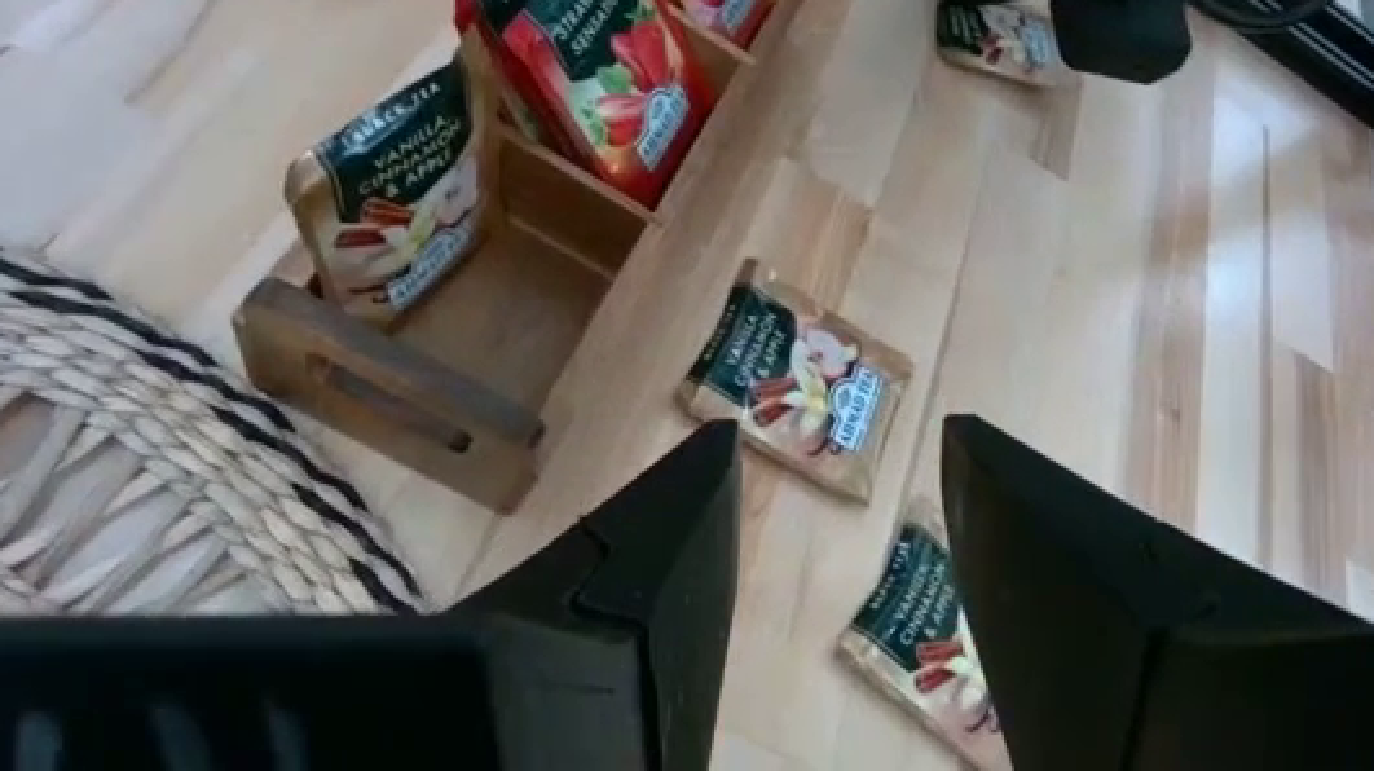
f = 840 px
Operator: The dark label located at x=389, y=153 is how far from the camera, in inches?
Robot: 7.4 in.
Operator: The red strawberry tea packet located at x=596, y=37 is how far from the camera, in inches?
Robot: 9.5 in.
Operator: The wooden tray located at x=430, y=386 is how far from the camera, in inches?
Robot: 7.2 in.
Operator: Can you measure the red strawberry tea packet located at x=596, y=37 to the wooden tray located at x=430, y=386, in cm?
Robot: 11.5 cm.
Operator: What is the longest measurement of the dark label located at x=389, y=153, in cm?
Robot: 3.8 cm.
